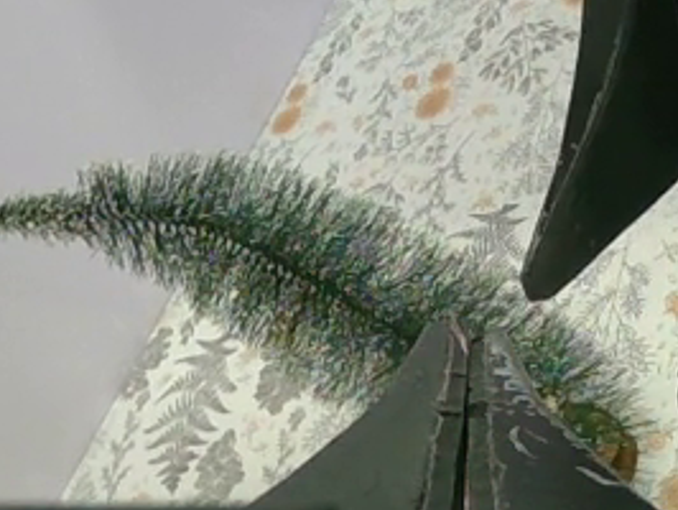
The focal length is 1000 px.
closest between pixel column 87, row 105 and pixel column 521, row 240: Pixel column 521, row 240
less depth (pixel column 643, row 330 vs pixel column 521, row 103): Pixel column 643, row 330
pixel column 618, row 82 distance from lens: 0.275 meters
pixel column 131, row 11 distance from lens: 1.001 meters
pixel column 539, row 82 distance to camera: 0.903 meters
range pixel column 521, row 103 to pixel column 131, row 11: 0.394 meters
